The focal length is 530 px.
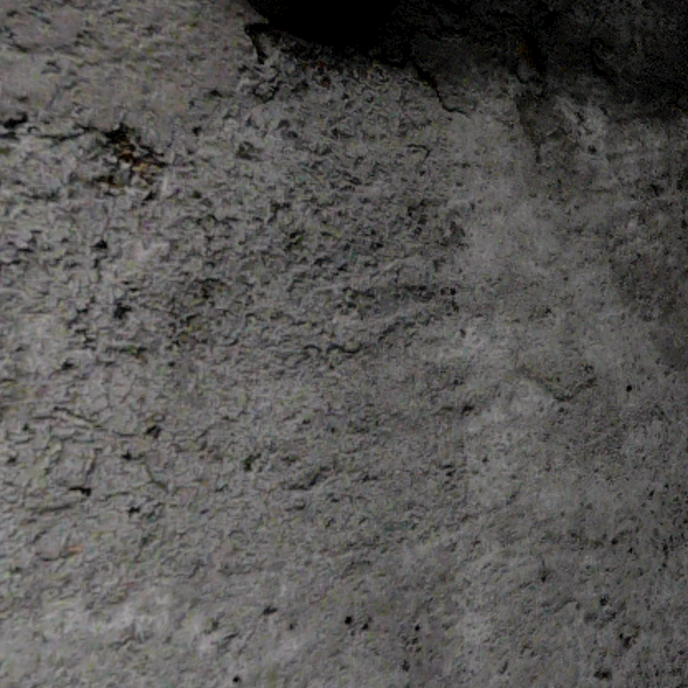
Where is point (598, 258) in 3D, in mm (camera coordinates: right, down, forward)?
(946, -319, 1923)

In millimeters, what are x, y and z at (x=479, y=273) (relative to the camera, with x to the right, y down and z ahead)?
(440, -230, 1691)

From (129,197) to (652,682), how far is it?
2.31 meters

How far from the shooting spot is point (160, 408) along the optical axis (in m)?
1.27

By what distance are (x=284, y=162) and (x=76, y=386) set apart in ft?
2.54

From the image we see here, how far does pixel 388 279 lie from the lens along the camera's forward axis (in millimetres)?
1552

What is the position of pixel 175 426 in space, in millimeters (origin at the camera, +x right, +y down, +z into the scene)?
(-400, 197, 1280)

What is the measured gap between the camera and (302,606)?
1.37 m

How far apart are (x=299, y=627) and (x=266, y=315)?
31.6 inches

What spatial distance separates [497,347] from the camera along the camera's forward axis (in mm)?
1696

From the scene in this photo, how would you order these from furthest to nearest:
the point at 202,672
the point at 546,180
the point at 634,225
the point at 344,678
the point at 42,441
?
the point at 634,225 > the point at 546,180 > the point at 344,678 > the point at 202,672 > the point at 42,441

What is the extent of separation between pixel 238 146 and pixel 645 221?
63.7 inches

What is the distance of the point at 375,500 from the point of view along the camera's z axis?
1474 millimetres

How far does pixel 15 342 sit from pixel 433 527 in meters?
1.17

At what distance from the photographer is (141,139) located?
1303 millimetres

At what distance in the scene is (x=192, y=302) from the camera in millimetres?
1320

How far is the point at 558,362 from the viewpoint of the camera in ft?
5.90

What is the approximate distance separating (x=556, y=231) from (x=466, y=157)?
17.2 inches

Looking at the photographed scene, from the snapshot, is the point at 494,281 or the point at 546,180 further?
the point at 546,180

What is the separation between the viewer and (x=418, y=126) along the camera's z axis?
164cm

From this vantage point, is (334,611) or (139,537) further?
(334,611)

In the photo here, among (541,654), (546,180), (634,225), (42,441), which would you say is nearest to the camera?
(42,441)
